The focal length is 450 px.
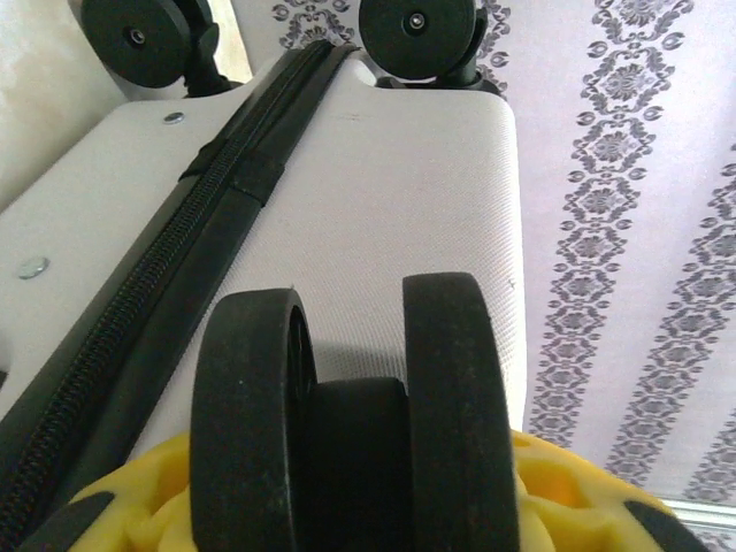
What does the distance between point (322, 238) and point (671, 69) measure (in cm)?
39.2

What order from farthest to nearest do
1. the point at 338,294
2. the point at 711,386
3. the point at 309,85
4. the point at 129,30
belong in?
the point at 711,386
the point at 129,30
the point at 309,85
the point at 338,294

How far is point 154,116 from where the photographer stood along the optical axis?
228 mm

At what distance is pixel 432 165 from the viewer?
0.165m

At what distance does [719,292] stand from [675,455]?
1.173 ft

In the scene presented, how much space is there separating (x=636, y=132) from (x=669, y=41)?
7.7 centimetres

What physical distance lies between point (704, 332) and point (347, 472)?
2.109 ft

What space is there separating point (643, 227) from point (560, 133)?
0.477 feet

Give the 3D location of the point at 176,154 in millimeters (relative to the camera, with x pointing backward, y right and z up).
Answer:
(-197, -81, 55)

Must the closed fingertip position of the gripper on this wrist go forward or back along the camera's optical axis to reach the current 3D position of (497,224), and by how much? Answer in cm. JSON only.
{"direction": "forward", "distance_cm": 4.9}

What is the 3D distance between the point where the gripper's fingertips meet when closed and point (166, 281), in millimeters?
78

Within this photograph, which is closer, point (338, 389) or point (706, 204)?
point (338, 389)

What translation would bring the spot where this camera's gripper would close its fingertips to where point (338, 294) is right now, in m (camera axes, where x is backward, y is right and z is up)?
(-0.037, -0.007, 0.030)

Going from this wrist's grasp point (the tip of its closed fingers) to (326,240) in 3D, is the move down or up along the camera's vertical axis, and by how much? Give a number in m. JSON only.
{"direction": "up", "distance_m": 0.047}

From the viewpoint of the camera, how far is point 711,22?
0.350 meters

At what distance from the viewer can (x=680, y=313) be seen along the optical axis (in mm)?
539

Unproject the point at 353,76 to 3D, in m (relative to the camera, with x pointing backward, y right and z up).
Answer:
(-0.214, -0.003, 0.097)

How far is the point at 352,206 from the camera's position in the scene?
155 millimetres

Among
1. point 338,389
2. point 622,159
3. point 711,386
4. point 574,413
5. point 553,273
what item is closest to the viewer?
point 338,389

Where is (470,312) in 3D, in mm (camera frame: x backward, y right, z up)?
(-70, 17, -5)

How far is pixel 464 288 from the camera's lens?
0.075m

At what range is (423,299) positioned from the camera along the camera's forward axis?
0.241ft

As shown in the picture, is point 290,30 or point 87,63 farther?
point 290,30

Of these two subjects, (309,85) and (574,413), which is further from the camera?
(574,413)

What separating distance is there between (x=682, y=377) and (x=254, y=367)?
0.717 metres

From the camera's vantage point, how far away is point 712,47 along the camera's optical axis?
0.361 meters

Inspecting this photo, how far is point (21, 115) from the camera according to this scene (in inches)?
8.34
